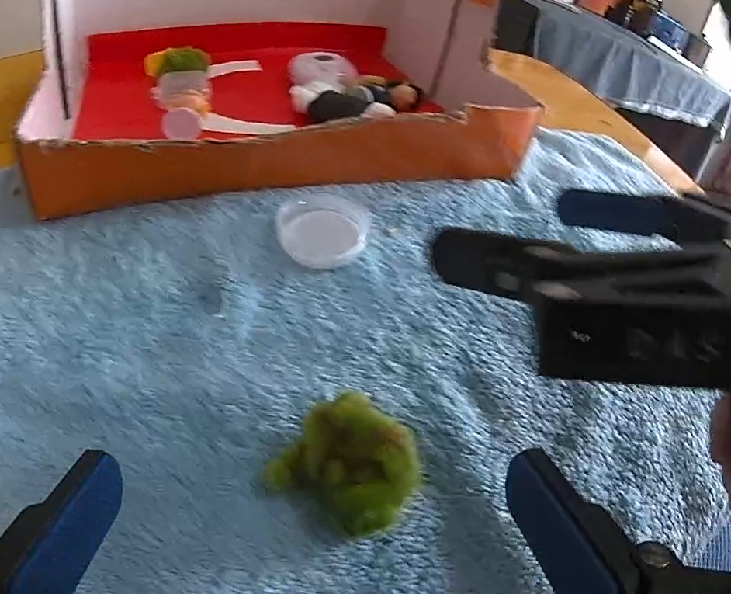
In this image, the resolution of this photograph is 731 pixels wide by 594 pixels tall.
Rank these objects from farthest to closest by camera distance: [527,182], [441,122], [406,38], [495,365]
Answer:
[406,38] → [527,182] → [441,122] → [495,365]

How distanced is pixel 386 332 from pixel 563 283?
98 millimetres

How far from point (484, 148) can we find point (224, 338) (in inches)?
6.98

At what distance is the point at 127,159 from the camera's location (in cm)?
17.5

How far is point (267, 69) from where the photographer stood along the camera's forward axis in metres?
0.338

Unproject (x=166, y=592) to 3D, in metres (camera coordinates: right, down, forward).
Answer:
(-0.053, 0.082, 0.105)

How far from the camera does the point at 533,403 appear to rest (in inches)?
6.99

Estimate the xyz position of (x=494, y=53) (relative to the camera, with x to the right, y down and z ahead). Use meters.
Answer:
(0.172, -0.311, 0.539)

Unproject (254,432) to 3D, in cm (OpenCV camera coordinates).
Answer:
(-3.5, 4.3, 14.6)

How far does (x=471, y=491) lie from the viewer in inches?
5.78

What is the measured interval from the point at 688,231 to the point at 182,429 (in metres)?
0.199

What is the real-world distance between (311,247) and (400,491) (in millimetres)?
116

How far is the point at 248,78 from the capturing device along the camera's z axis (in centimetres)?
32.1

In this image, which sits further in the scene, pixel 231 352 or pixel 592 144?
pixel 592 144

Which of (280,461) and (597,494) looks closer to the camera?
(280,461)

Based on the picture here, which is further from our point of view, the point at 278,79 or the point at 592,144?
the point at 592,144

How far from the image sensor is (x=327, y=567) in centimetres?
12.2

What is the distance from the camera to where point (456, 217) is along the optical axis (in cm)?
24.6

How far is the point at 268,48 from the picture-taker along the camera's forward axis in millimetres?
358

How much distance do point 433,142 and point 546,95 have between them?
0.325 metres

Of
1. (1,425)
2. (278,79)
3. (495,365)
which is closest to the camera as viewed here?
(1,425)

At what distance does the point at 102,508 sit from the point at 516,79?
54.0cm

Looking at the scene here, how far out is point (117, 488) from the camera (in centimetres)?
9.4
